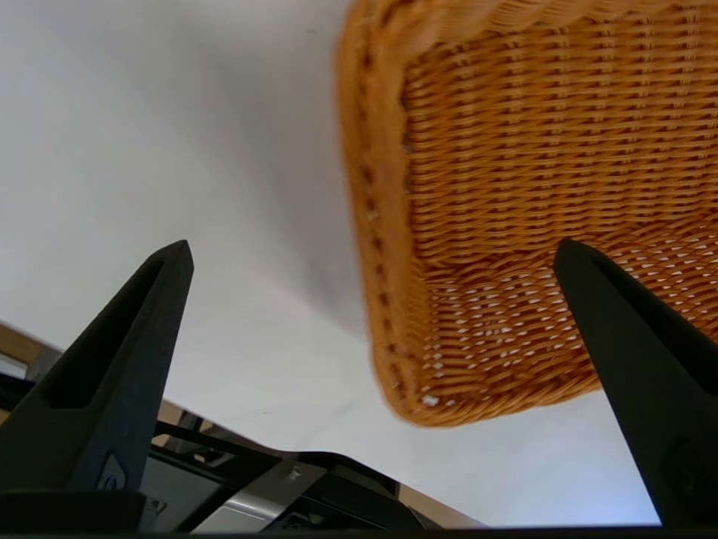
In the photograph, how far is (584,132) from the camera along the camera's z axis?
0.863ft

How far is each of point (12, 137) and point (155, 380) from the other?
18.3 cm

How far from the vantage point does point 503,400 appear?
0.780ft

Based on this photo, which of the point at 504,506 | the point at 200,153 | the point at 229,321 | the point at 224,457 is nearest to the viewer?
the point at 200,153

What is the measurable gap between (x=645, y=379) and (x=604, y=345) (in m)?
0.01

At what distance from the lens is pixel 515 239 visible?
0.921 ft

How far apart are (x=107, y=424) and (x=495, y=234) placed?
23.7 centimetres

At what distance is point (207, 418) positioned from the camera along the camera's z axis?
1.041 feet

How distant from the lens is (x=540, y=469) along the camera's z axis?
43.7 cm

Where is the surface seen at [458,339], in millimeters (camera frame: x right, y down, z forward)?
(52, 37, 256)

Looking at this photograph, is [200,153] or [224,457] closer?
[200,153]

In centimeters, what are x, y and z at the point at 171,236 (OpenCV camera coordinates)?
(-9.8, -1.7, 25.0)

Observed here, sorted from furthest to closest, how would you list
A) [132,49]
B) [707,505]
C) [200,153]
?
[200,153] → [132,49] → [707,505]

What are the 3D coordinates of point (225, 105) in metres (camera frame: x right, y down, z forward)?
(-0.062, -0.076, 0.224)

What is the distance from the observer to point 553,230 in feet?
0.94

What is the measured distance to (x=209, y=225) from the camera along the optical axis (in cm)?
25.1

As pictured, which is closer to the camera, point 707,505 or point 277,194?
point 707,505

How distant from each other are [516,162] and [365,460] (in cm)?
24.8

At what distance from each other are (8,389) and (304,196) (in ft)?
0.76

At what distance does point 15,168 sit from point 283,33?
0.455 feet

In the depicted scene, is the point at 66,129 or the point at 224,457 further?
the point at 224,457

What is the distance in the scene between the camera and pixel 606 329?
102 mm

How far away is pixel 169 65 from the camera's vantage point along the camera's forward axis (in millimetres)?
210
